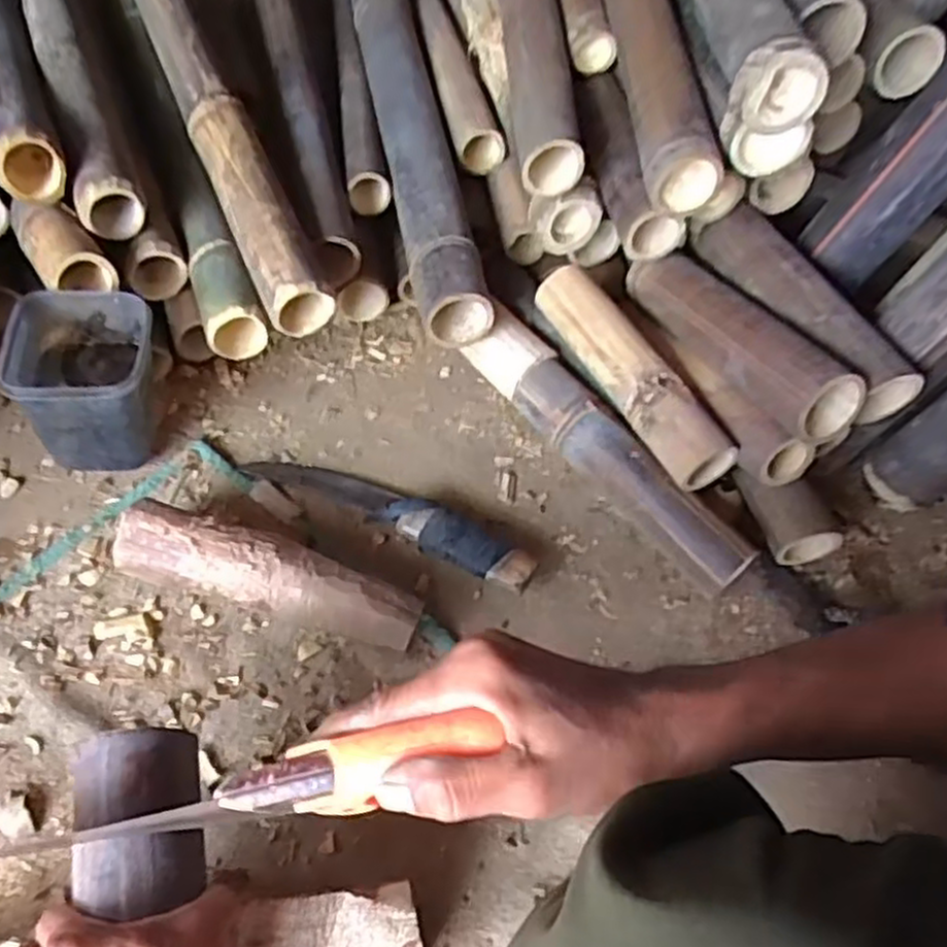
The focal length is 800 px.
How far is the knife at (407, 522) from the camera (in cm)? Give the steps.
Edges: (250, 462), (526, 585)
True size across the line of sight ≈ 27.3 cm
Size in pixels = √((526 − 250)² + (585 − 462)²) = 302 px
Distance = focal length × true size ÷ size in pixels = 800 × 27.3 ÷ 302 = 72.3 cm
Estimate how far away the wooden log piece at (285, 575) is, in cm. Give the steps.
Edges: (114, 528), (420, 619)
True size across the line of sight ≈ 26.5 cm
Size in pixels = √((420 − 114)² + (619 − 528)²) = 319 px
Distance = focal length × true size ÷ size in pixels = 800 × 26.5 ÷ 319 = 66.5 cm
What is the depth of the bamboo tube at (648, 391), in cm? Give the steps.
Edges: (545, 275), (719, 478)
True size across the line of sight ≈ 23.9 cm
Size in pixels = √((719 − 545)² + (478 − 275)²) = 267 px
Distance = focal length × true size ÷ size in pixels = 800 × 23.9 ÷ 267 = 71.6 cm
